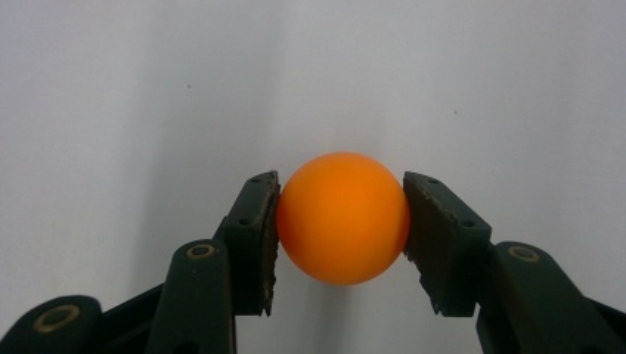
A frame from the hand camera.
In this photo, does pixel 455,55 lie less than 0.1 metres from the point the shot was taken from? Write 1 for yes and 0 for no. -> 0
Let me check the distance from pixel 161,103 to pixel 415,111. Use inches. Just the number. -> 4.9
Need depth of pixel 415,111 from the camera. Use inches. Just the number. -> 5.9
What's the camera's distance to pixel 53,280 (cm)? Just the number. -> 15.8
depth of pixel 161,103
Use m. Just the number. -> 0.158
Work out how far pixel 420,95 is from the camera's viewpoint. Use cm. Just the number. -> 14.9
